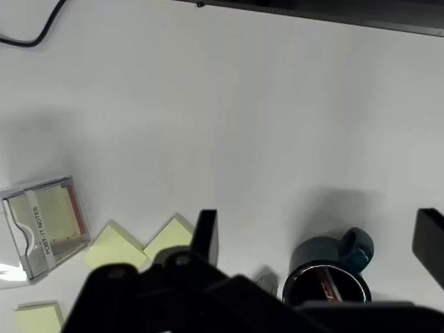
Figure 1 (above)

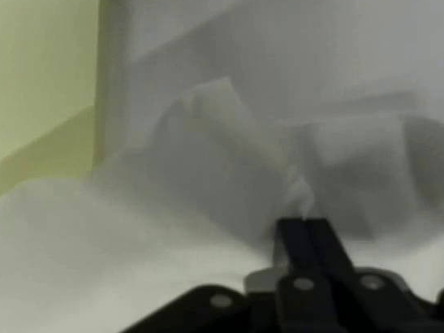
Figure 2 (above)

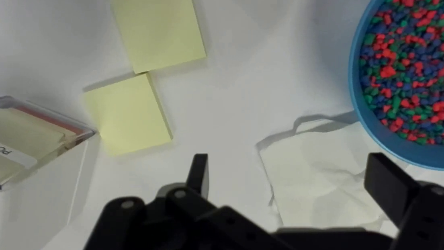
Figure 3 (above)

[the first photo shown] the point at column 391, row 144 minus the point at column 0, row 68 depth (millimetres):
-113
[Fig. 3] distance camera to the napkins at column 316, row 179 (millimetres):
323
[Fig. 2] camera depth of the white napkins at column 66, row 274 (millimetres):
179
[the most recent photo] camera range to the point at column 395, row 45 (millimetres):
235
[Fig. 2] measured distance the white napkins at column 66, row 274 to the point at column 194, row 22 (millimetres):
84
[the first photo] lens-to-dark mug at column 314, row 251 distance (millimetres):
453
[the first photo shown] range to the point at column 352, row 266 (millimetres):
416
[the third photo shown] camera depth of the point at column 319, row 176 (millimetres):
322
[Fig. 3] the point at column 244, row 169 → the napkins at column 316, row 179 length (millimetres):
80
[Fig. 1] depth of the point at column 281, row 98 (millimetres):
485
